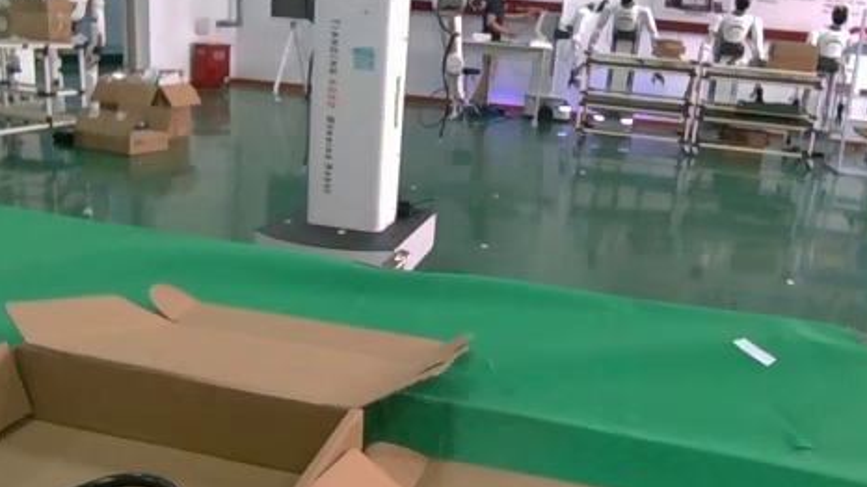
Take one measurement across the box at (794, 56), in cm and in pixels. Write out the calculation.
Physical size ≈ 35.4 cm
Edges: (770, 53), (816, 59)
Size in pixels = √((816 − 770)² + (59 − 53)²) = 46 px
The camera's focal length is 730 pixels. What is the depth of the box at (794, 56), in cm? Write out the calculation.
Depth = focal length × physical size ÷ size in pixels = 730 × 35.4 ÷ 46 = 561.8 cm
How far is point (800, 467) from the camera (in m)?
0.48
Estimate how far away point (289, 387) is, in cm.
48.0
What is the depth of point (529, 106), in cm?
641.4
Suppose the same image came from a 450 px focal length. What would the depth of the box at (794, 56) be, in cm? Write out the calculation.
Depth = focal length × physical size ÷ size in pixels = 450 × 35.4 ÷ 46 = 346.3 cm
